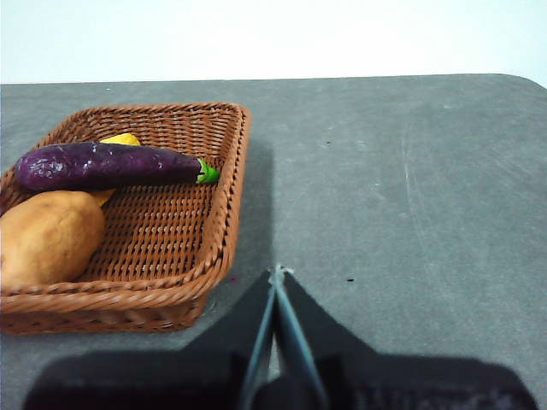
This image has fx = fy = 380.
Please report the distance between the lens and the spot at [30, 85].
28.0 in
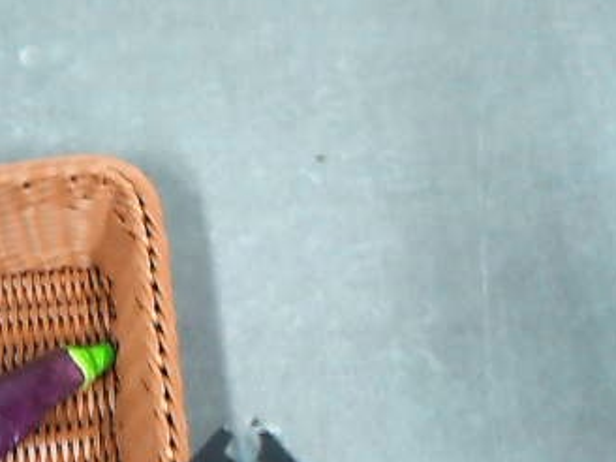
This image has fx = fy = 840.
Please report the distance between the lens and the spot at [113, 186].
15.9 in
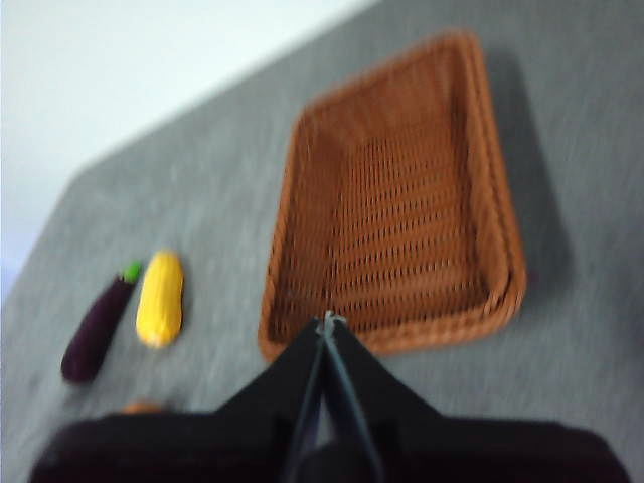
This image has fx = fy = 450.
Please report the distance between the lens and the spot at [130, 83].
31.2 in
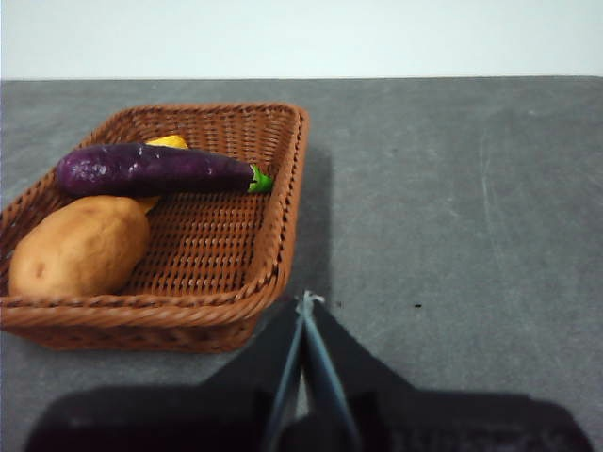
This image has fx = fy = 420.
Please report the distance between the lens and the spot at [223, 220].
13.9 in
